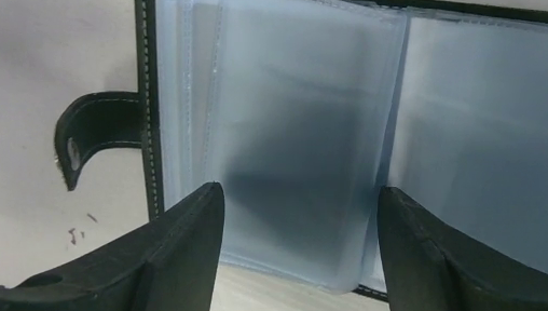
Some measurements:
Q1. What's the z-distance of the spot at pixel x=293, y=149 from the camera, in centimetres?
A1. 15.0 cm

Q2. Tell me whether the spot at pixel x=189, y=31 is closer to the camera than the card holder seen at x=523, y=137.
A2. no

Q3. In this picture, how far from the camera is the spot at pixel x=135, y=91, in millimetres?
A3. 170 mm

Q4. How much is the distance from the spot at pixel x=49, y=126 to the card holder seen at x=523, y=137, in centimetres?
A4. 17.1 cm

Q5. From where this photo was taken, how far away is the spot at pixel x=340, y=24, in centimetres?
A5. 13.0 cm

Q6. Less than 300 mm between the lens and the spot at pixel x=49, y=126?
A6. yes

